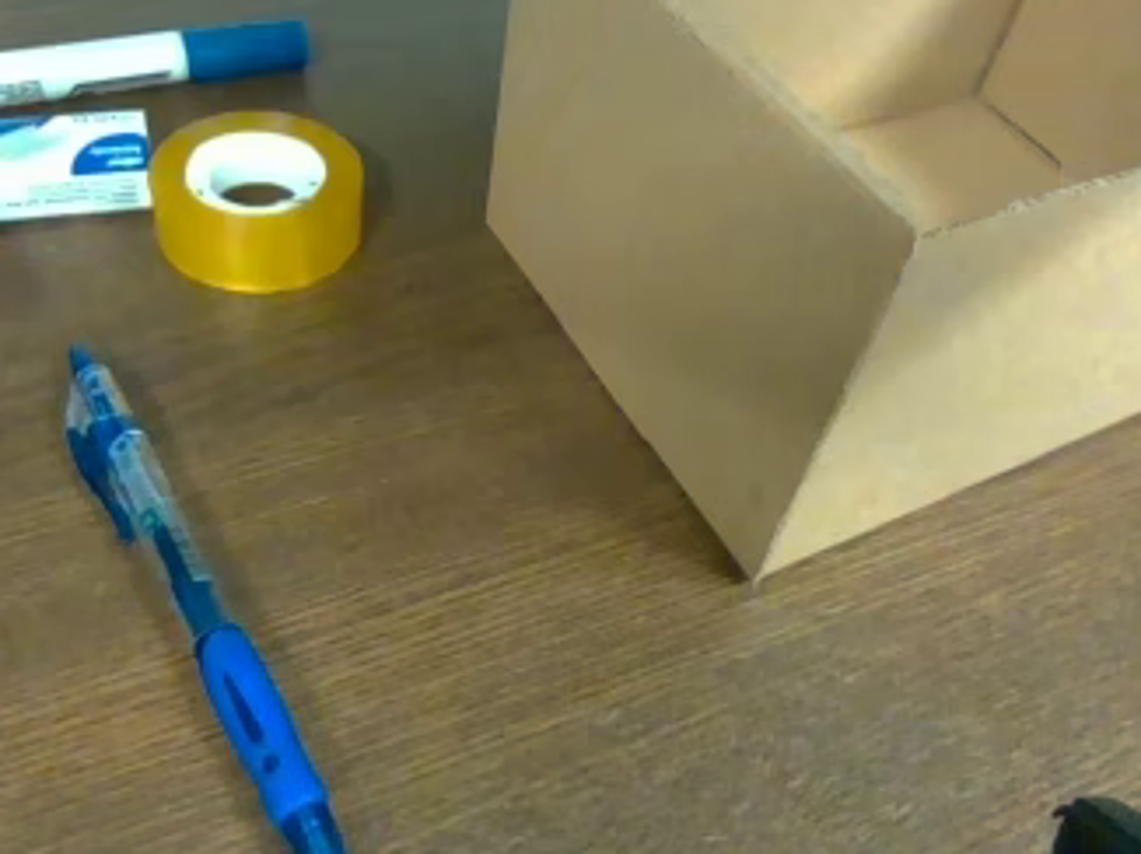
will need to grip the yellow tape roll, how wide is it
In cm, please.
5.3 cm
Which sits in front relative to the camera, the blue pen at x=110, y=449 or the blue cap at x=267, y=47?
the blue pen
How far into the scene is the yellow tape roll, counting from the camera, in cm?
29.0 cm
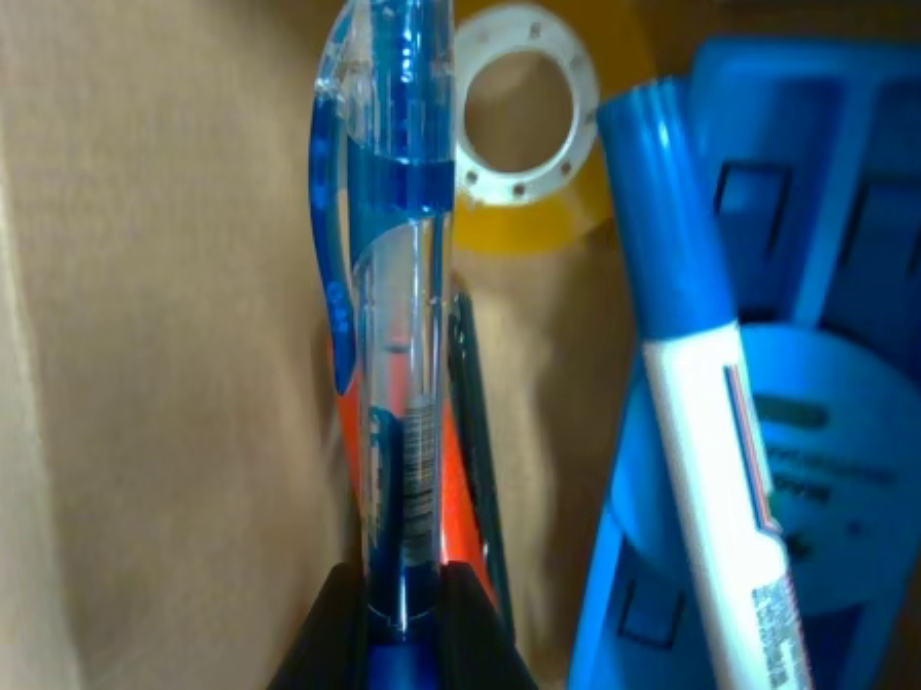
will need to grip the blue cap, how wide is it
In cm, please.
1.3 cm
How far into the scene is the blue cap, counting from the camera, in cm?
10.3 cm
